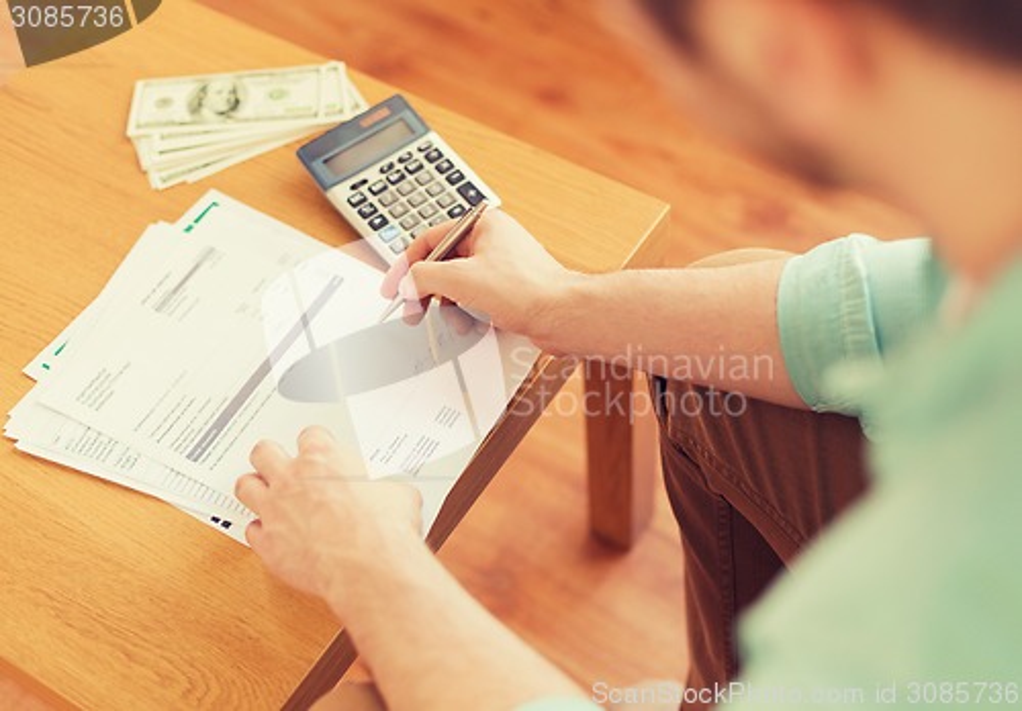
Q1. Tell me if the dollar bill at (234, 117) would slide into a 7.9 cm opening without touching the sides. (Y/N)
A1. Y.

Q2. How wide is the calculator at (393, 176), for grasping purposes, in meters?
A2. 0.09 m or so.

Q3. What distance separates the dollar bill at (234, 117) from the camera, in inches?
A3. It's about 52 in away.

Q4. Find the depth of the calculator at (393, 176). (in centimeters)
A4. It's roughly 129 cm from the lens.

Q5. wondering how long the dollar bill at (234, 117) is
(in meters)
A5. It comes to about 0.15 m.

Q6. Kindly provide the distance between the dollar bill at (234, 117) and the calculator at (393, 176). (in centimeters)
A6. Somewhere around 12 cm.

